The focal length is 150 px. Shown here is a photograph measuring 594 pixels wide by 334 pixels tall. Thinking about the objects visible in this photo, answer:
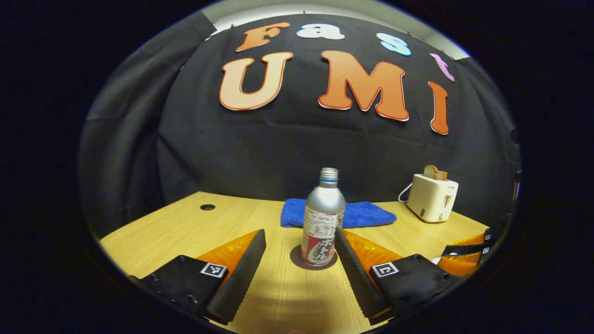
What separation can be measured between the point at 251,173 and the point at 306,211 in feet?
1.119

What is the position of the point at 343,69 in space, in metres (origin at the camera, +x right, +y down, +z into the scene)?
(0.166, -0.406, 0.399)

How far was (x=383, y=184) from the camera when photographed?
50.4 centimetres

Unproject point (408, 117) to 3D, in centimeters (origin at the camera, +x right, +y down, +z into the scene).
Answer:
(42.1, -22.3, 41.3)

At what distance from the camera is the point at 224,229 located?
0.287 metres

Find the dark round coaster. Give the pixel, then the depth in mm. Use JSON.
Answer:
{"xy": [297, 261], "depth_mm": 207}

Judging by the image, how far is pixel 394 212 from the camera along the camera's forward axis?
42.1 centimetres

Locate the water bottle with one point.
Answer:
[324,217]

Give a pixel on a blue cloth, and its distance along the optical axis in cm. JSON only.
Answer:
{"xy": [366, 214], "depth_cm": 36.6}

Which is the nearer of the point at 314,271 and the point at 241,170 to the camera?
the point at 314,271

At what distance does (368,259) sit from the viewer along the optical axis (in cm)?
8.0

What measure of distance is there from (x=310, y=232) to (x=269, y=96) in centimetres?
46.2

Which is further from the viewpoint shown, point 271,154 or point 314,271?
point 271,154

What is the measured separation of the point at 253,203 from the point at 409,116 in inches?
27.14

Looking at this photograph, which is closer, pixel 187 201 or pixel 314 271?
pixel 314 271

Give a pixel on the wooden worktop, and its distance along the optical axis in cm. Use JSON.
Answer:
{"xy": [185, 227], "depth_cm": 25.2}

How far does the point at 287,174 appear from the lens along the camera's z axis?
491mm

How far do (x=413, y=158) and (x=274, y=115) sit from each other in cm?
54.9

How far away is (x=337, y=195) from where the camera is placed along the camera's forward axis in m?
0.184

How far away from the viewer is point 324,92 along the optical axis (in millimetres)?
423

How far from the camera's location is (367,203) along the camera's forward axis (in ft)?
1.497

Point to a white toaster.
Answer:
(432, 197)
